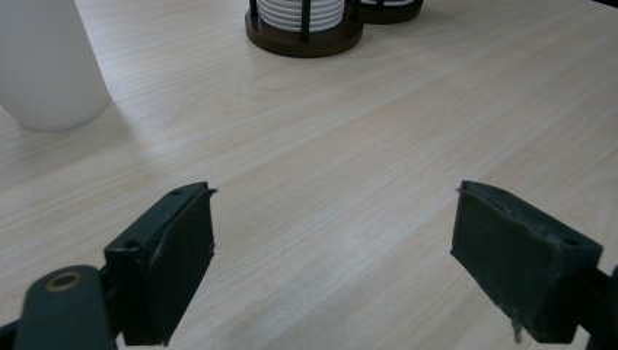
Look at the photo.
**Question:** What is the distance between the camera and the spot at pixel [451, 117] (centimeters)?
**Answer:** 21.7 centimeters, roughly.

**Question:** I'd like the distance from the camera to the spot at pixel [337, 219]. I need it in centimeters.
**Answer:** It's 15.8 centimeters away.

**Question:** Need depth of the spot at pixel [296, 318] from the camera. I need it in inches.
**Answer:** Depth: 5.0 inches.

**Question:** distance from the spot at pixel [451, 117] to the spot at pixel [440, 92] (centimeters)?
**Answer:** Looks like 2.9 centimeters.

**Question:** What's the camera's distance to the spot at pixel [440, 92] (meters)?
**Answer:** 0.236 meters from the camera.

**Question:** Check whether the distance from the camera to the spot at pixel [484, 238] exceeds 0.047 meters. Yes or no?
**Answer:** Yes.

